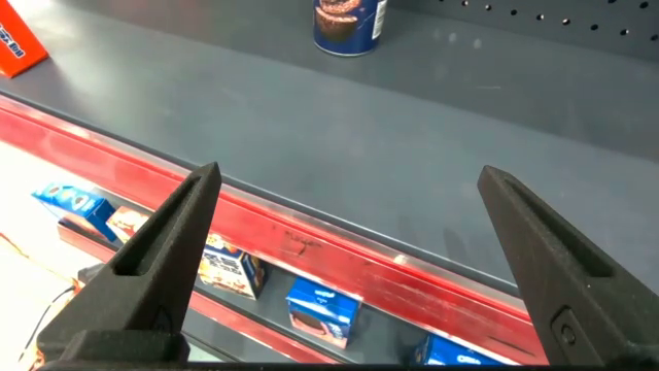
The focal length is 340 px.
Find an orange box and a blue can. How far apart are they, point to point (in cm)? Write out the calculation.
Orange box: at (24, 52), depth ≈ 30.8 cm
Blue can: at (348, 20), depth ≈ 31.1 cm
Gap in the image plane ≈ 30.0 cm
Depth gap = 31.1 − 30.8 = 0.3 cm
Total distance = √(gap in the image plane² + depth gap²) = √(30.0² + 0.3²) = 30.0 cm
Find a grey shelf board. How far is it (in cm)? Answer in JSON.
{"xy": [365, 135], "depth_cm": 27.6}
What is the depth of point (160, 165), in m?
0.258
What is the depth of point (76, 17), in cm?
37.2
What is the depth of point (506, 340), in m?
0.210
